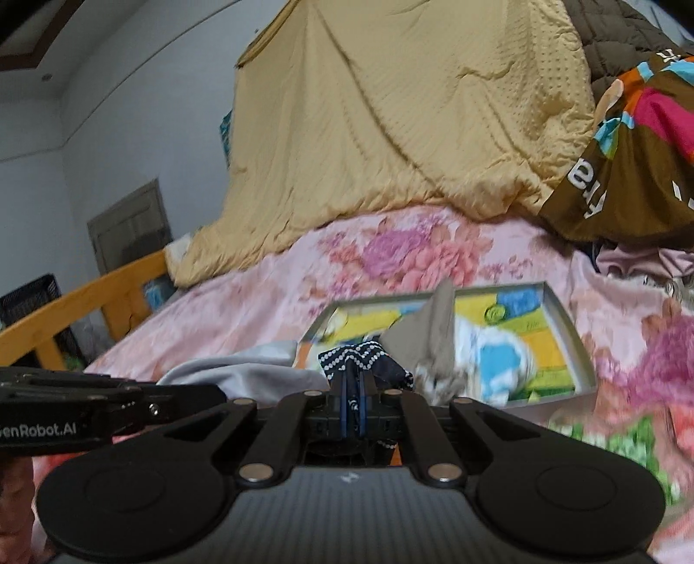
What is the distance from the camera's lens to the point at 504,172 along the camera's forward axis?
52.5 cm

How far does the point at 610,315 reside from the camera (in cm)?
32.0

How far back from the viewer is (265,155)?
99.9 centimetres

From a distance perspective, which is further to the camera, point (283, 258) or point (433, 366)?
point (283, 258)

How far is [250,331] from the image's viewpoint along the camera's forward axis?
48.9cm

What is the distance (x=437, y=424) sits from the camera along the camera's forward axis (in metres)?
0.079

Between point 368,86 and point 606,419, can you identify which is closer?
point 606,419

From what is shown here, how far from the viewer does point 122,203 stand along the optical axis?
59.61 inches

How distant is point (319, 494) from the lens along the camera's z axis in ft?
0.161

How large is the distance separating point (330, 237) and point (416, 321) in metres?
0.391

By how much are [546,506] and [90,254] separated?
265.3cm

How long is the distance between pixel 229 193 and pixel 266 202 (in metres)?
0.238

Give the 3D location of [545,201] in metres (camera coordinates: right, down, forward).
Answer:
(0.363, -0.189, 0.503)

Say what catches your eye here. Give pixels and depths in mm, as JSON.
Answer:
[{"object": "bed", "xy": [226, 303], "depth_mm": 541}, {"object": "beige drawstring pouch", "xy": [427, 334], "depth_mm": 315}, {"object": "shallow grey tray", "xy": [560, 310], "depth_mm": 357}]

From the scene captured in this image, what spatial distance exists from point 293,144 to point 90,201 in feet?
5.822

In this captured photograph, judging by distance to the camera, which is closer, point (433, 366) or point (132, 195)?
point (433, 366)

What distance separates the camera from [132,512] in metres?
0.034

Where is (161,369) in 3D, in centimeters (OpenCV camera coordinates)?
(-25.3, 9.0, 37.0)
